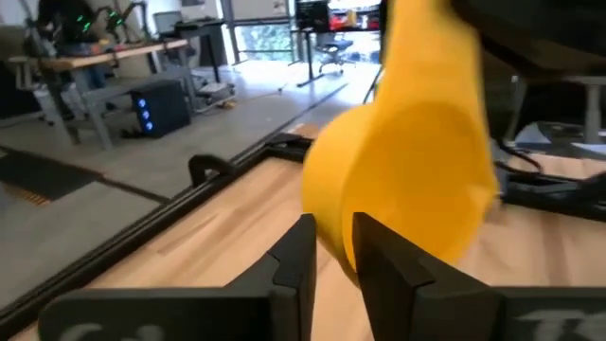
Relative to the camera, the cup bowl near (x=402, y=185) sits at a depth of 5.4 inches.
Taking depth into account, the cup bowl near (x=402, y=185) and point (x=274, y=216) are 14.2 inches apart.
By my estimate, point (x=560, y=59) is 5.3 inches from the camera.
Taking depth into account, point (x=311, y=218) and point (x=560, y=59) are 5.3 inches apart.
By my estimate, point (x=447, y=232) is 5.4 inches from the camera.
